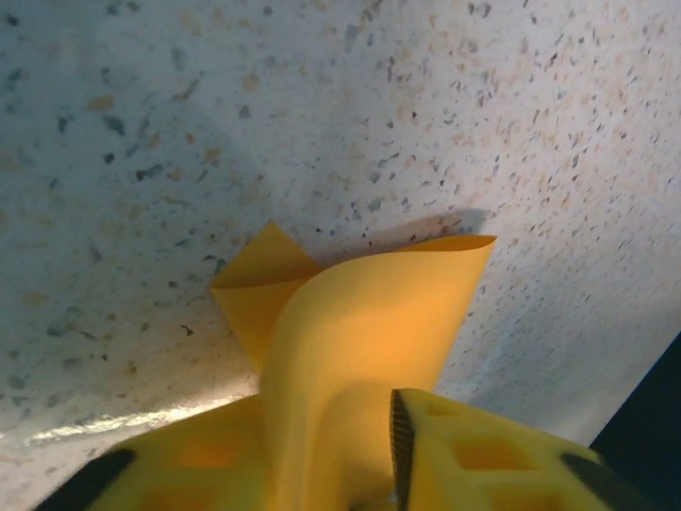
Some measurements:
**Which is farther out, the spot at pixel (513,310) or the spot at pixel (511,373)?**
The spot at pixel (511,373) is further.

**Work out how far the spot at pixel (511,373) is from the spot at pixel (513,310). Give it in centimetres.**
Close to 5.6 cm.

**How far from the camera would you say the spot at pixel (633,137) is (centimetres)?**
15.2 cm or so.

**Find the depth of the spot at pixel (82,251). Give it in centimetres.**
Its depth is about 6.4 cm.

